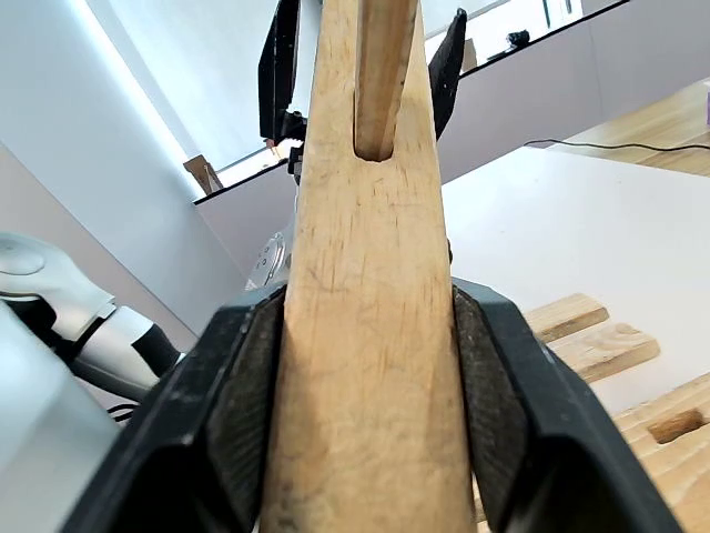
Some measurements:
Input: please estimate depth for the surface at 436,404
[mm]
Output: I'd estimate 74 mm.
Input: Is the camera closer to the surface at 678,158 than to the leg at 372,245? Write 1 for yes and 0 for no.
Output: 0
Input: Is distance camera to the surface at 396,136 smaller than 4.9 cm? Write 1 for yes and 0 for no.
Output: 0
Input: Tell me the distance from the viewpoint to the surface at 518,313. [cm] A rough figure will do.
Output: The camera is 7 cm from the surface at 518,313.
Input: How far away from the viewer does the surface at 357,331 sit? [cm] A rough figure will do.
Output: Roughly 8 cm.
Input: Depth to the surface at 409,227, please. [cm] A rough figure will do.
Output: The camera is 9 cm from the surface at 409,227.
